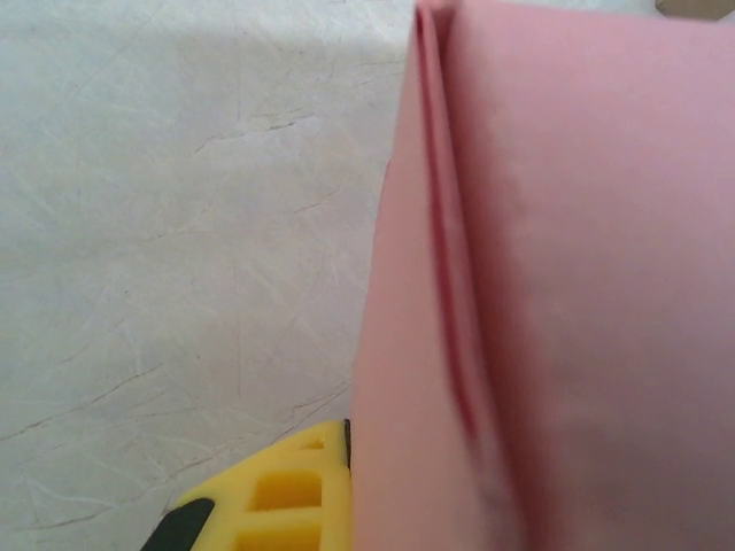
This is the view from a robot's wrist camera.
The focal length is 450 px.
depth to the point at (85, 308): 11.0 cm
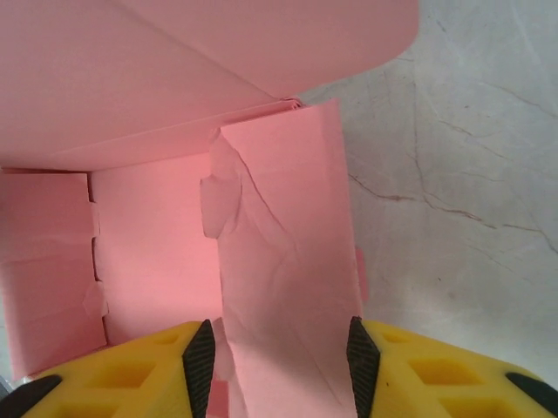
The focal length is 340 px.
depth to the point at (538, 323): 11.2 cm
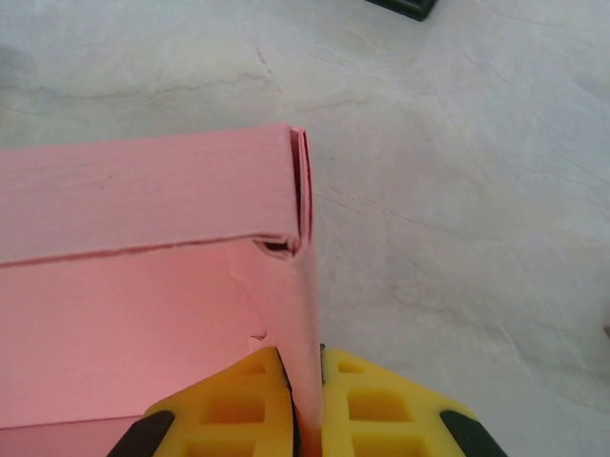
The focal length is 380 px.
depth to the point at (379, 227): 18.8 cm
